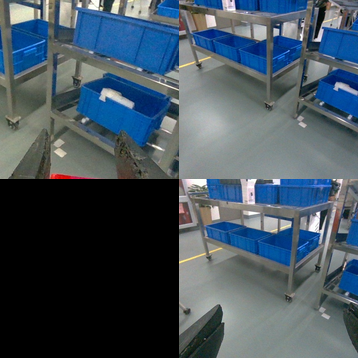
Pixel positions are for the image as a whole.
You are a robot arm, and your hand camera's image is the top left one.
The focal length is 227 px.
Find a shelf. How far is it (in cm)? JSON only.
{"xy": [53, 48], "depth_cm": 111.4}
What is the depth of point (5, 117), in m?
1.524
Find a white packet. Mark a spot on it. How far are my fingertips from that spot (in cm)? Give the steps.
Where the fingertips would meet: at (80, 138), depth ~ 10.1 cm
White packet: at (116, 97), depth ~ 116.0 cm
Ahead = object depth - fingertip depth = 116.0 - 10.1 = 105.9 cm
Right of the fingertips ~ 28.0 cm
Down from the fingertips ~ 3.1 cm
Total distance = sqrt(ahead**2 + right**2 + down**2) = sqrt(105.9**2 + 28.0**2 + 3.1**2) = 109.6 cm
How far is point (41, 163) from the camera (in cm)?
7.6
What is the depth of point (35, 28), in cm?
196.2
